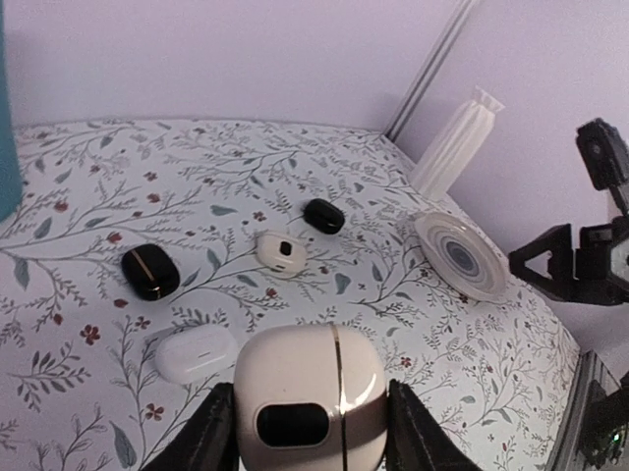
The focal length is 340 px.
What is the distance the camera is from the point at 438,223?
561mm

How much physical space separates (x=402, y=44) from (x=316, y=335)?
2.378 ft

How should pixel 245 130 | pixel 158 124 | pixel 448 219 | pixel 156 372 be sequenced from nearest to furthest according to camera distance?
pixel 156 372, pixel 158 124, pixel 245 130, pixel 448 219

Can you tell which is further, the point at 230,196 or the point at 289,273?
the point at 230,196

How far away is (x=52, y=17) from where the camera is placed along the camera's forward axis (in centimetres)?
25.8

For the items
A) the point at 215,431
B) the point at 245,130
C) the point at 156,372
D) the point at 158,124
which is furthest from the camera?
the point at 245,130

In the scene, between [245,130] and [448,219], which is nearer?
[245,130]

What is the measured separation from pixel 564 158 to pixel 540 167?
0.059 metres

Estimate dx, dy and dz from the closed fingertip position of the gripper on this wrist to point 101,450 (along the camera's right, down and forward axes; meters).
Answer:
(-0.141, 0.096, 0.067)

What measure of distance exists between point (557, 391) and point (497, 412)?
0.596 feet

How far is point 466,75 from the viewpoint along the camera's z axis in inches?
26.41

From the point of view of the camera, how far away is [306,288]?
34.8 centimetres

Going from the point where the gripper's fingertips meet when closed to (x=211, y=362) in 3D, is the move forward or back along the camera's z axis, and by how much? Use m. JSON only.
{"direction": "forward", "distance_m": 0.135}

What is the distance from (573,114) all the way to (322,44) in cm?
51.9

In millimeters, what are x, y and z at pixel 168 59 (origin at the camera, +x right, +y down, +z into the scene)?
(-202, -243, 403)

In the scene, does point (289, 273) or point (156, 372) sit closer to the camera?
point (156, 372)

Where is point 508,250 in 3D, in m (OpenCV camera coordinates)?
(0.445, 0.046, 0.666)

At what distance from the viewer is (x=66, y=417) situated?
0.163 meters

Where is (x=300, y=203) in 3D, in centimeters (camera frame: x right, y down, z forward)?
(-1.5, -3.6, 45.1)

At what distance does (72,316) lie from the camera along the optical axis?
216 millimetres

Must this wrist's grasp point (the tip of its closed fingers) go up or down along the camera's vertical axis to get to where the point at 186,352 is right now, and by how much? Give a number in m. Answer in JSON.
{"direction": "down", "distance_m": 0.037}

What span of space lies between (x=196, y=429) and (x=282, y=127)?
592mm

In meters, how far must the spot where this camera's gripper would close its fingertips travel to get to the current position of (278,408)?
0.020

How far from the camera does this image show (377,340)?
33.6 cm

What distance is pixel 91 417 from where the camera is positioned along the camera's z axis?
0.173m

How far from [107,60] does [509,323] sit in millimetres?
705

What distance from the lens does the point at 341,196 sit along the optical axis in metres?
0.509
